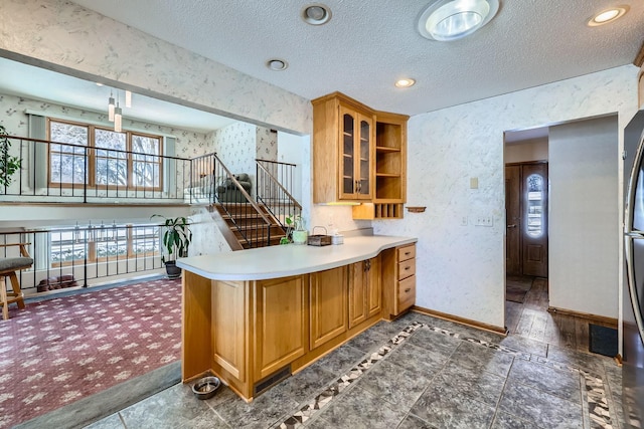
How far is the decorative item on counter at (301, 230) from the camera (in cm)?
298.0
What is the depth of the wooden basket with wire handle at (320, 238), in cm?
280.9
